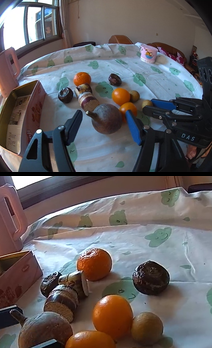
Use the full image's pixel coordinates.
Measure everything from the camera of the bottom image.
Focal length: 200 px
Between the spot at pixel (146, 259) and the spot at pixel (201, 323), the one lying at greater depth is the spot at pixel (146, 259).
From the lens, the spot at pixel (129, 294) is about 21 centimetres away.
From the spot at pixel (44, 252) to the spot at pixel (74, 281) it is 25 centimetres.
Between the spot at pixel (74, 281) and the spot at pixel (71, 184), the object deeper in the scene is the spot at pixel (71, 184).
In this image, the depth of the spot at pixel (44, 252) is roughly 44 centimetres.
